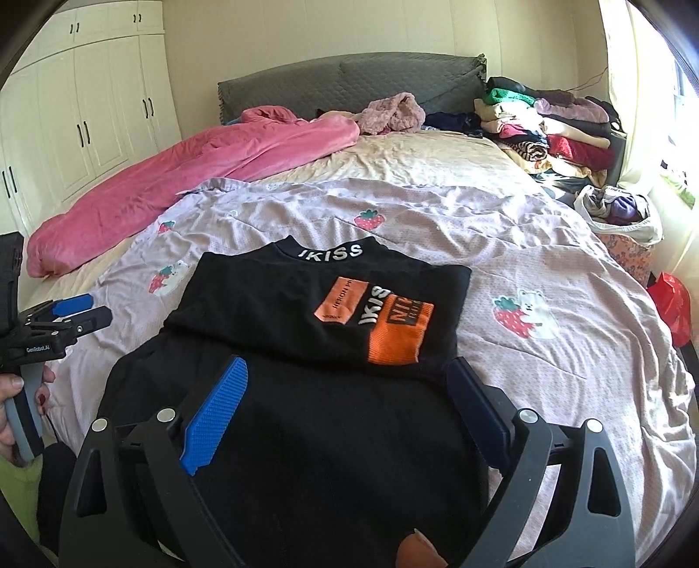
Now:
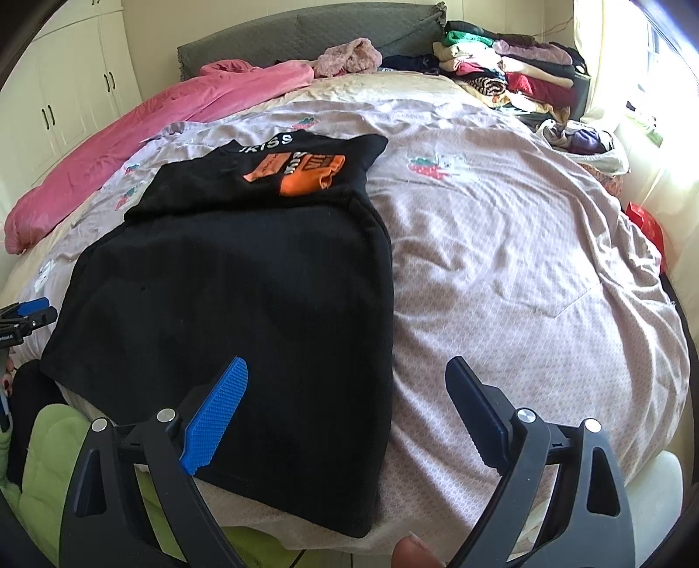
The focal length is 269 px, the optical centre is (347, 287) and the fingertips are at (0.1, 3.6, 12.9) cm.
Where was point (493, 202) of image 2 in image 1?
[572, 369]
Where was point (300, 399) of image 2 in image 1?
out of view
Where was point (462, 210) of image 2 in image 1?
[548, 389]
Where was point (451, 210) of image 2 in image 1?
[539, 392]
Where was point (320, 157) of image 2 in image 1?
[405, 303]
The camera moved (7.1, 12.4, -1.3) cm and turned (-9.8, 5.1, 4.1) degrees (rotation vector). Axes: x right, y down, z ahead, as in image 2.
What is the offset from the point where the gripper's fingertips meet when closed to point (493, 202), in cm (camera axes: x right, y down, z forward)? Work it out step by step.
In image 1: (572, 369)
Lens distortion: too large to triangulate
Depth by eye ≈ 24.8 cm
Right of the camera ≈ 15.8 cm
Down from the camera ≈ -9.1 cm
From the fingertips = (right, down, depth) − fingertips = (15.8, -9.1, 24.8) − (0.1, 3.6, 12.9) = (15.7, -12.7, 11.9) cm
Between the fingers? no
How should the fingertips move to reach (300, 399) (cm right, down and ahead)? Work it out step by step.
In image 1: out of view, so can't triangulate
Depth by eye ≈ 14.6 cm
Right of the camera ≈ -2.8 cm
Down from the camera ≈ 6.6 cm
From the fingertips = (right, down, depth) − fingertips = (-2.8, 6.6, 14.6) − (0.1, 3.6, 12.9) = (-2.9, 3.0, 1.7) cm
Between the fingers? no
